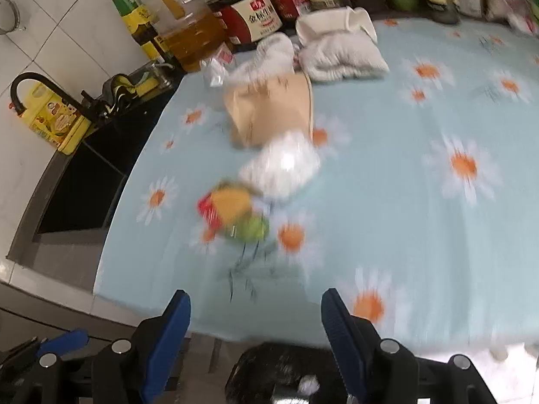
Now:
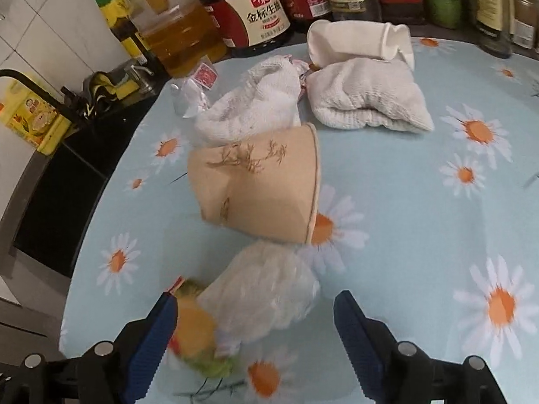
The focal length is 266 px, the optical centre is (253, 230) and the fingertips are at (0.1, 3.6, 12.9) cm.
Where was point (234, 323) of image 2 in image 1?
[265, 182]
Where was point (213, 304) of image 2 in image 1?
[245, 180]
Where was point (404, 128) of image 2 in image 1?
[369, 73]
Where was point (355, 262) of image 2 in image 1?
[345, 152]
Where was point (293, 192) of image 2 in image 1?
[296, 105]
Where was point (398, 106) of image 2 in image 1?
[361, 57]
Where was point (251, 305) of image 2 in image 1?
[275, 171]
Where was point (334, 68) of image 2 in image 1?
[316, 42]
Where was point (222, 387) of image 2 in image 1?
[258, 256]
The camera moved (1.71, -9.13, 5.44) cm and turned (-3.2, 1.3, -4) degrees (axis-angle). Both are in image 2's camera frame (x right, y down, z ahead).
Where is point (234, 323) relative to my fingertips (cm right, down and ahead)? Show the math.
Match in image 1: (265, 182)
Lens distortion: small
Corrected for the turn = (265, 182) rotated by (3.2, -1.3, 4) degrees = (263, 167)
Shift in y = 167 - 323 = -156 px
Pixels from centre = 167 - 230 = -63 px
Depth = (focal length · move down - pixels from centre · move ahead) / shift = (266 · (-9.13) - (-63) · 5.44) / (-156) = (-2428.58 - (-342.72)) / (-156) = -2085.86 / (-156) = 13.4 cm
Right of the camera ≈ -1.0 cm
Down from the camera ≈ 4.9 cm
Offset = (right, down, depth) - fingertips = (-1.0, 4.9, 13.4) - (0.1, 3.6, 12.9) = (-1.1, 1.3, 0.5) cm
If I closed now, would that point be between the fingertips? maybe
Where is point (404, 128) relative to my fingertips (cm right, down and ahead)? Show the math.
Match in image 1: (369, 73)
Lens distortion: too large to triangulate
Estimated depth ≈ 15.8 cm
Right of the camera ≈ 10.9 cm
Down from the camera ≈ -7.3 cm
Offset = (right, down, depth) - fingertips = (10.9, -7.3, 15.8) - (0.1, 3.6, 12.9) = (10.8, -10.9, 2.9) cm
If I closed now, would that point be between the fingertips? no
